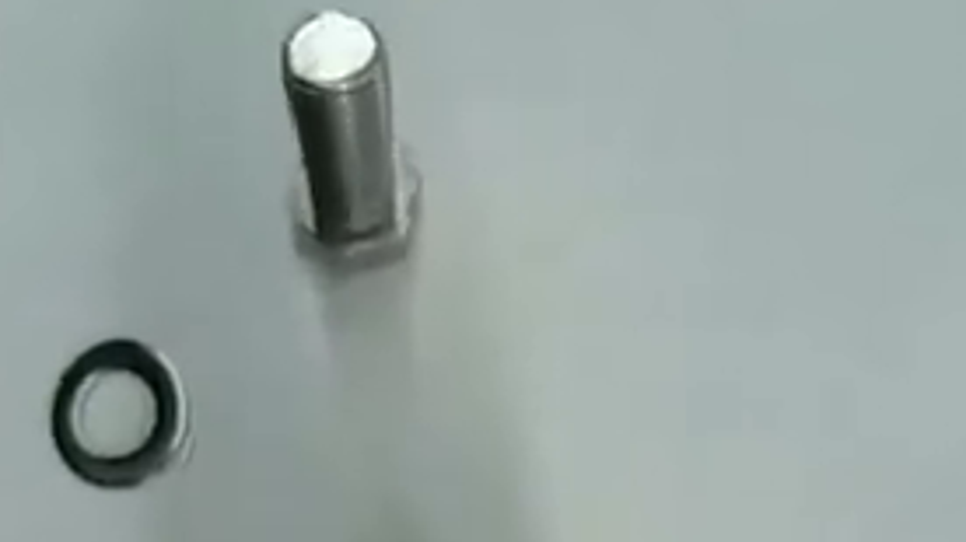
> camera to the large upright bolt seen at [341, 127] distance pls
It's 0.126 meters away.
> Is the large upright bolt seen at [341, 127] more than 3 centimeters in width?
no
